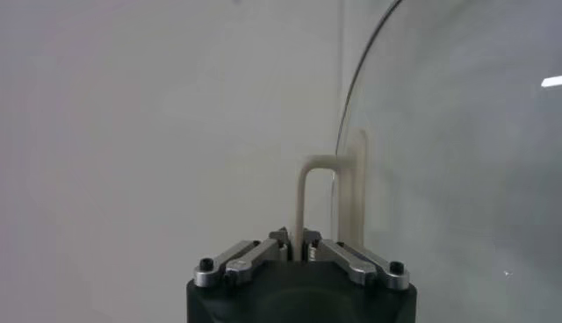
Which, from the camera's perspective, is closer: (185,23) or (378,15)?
(378,15)

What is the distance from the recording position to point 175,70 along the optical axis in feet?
1.832

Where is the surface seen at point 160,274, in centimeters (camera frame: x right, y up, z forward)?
(-24.9, -22.6, 58.4)

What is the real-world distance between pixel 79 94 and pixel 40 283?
39.0cm

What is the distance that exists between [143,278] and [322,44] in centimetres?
59.0

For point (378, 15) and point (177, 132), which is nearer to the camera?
point (378, 15)

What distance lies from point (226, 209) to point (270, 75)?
0.278 metres

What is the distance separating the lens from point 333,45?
1.848 ft

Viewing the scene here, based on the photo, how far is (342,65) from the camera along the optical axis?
1.855ft

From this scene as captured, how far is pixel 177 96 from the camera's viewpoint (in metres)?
0.562

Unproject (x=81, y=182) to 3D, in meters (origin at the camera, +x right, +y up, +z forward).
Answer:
(-0.399, -0.038, 0.567)

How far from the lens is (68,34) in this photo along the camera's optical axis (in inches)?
21.68

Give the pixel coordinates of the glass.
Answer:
(457,158)

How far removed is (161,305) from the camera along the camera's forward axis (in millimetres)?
588

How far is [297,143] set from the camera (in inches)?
22.66

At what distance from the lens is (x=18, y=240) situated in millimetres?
571

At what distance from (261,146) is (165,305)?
382 millimetres

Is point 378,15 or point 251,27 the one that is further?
point 251,27
